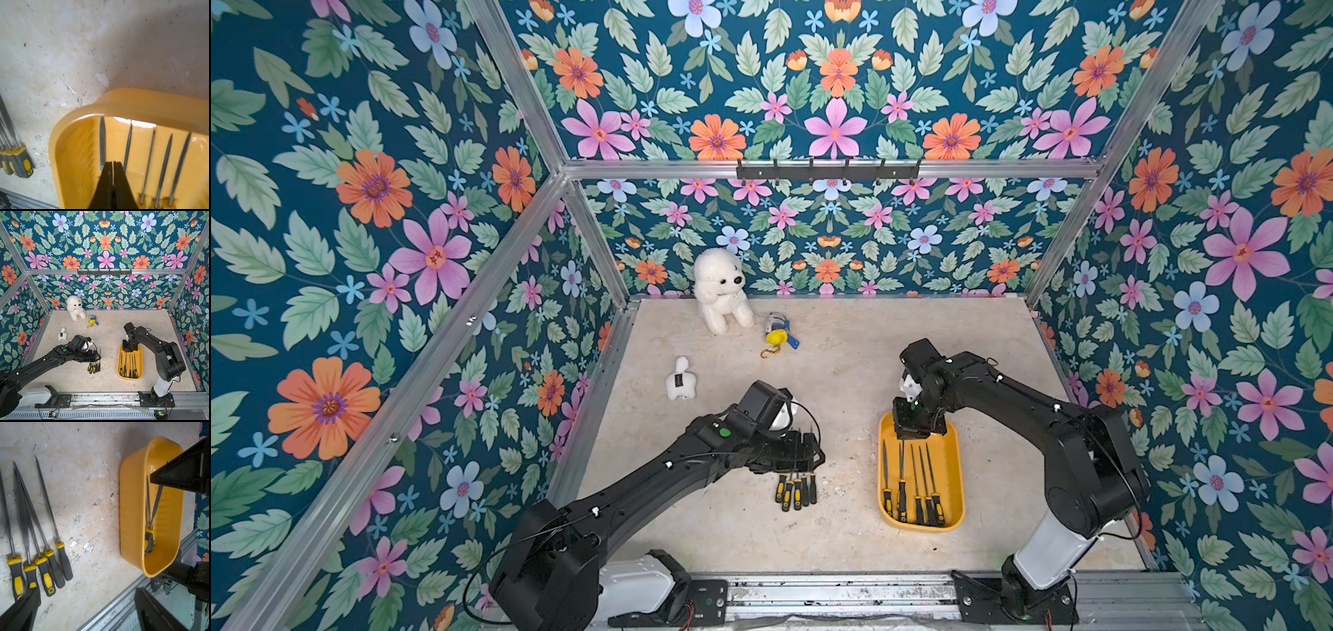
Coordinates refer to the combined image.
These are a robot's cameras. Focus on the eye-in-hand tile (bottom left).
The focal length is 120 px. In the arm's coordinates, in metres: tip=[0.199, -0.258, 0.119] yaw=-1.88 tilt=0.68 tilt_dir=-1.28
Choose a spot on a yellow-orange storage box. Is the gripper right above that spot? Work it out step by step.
Yellow-orange storage box: pixel (129, 508)
Where the gripper would land: (54, 557)
Error right in the picture ≈ 0.142 m
Error up in the picture ≈ 0.069 m
Picture right, in the arm's axes = (cos(yaw), sin(yaw)) = (cos(-1.88), sin(-1.88)) = (-0.304, -0.953)
Picture up, in the arm's axes = (-sin(yaw), cos(yaw)) = (0.953, -0.304)
Move = error right × picture right + error up × picture up = 0.142 × (-0.304, -0.953) + 0.069 × (0.953, -0.304) = (0.023, -0.156) m
New position = tip + move = (0.199, -0.258) + (0.023, -0.156) = (0.222, -0.414) m
Length of the move = √(0.023² + (-0.156)²) = 0.158 m
Lined up (within 0.02 m)? 0.158 ≥ 0.02, so no
